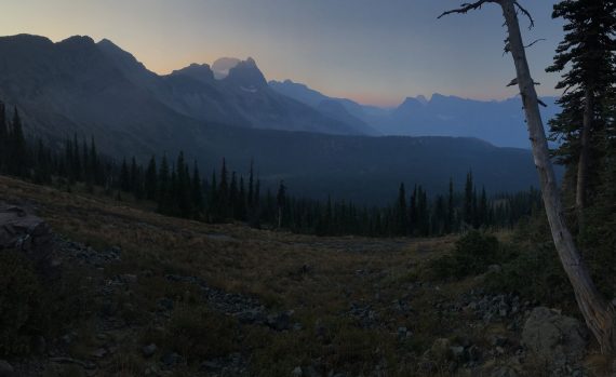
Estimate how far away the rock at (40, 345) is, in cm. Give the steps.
Opposite edges: (40, 336), (40, 354)
Real size ≈ 35.0 cm
Apparent size = 354 − 336 = 18 px
Focal length ≈ 420 px
Depth = focal length × real size / apparent size = 420 × 35.0 / 18 = 816.7 cm
